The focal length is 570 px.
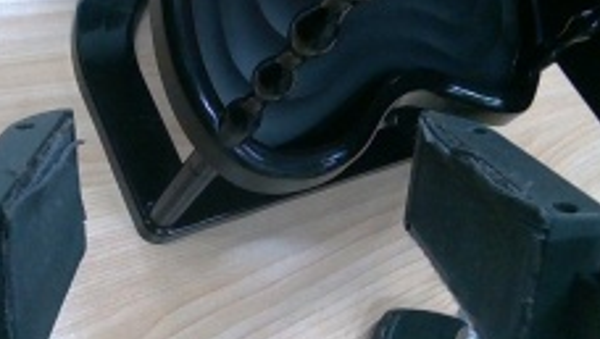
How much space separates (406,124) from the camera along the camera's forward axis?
458mm

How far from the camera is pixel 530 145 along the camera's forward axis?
559 millimetres

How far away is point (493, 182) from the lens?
3.47 inches

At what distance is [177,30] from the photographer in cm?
23.4

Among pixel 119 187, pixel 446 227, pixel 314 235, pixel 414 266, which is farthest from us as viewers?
pixel 414 266

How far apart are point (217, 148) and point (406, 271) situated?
21.6 centimetres

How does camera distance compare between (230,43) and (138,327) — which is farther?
(138,327)

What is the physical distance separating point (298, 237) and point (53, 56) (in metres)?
0.194

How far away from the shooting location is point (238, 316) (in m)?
0.327

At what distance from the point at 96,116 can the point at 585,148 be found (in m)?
0.485

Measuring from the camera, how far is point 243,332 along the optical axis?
325mm

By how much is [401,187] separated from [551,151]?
0.204 metres

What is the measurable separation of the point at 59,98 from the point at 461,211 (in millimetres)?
292

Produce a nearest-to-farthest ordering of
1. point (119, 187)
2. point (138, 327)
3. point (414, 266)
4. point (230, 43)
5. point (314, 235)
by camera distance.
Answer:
point (230, 43), point (138, 327), point (119, 187), point (314, 235), point (414, 266)

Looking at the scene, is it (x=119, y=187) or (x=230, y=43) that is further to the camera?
(x=119, y=187)

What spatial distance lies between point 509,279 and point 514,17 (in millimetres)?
355

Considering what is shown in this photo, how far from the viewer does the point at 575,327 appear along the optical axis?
3.25 inches

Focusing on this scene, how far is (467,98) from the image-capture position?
1.137 ft

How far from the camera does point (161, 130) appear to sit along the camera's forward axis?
347mm

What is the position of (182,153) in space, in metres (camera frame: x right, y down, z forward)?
(-0.075, -0.010, 0.356)

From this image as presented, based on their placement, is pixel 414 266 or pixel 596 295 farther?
pixel 414 266

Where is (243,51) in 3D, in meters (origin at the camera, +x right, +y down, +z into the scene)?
(-0.026, -0.054, 0.259)

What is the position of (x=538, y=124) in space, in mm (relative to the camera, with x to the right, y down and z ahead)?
(223, -43, 583)
